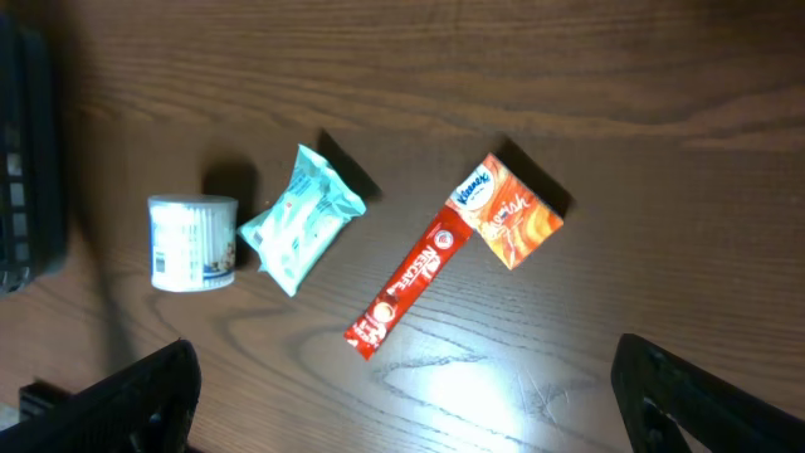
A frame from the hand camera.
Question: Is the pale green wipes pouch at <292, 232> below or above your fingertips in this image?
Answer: above

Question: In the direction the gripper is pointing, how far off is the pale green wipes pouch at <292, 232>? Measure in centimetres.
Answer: 25.9 centimetres

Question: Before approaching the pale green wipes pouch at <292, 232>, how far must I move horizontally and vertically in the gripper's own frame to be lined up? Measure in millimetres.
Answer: 98 millimetres left, 88 millimetres down

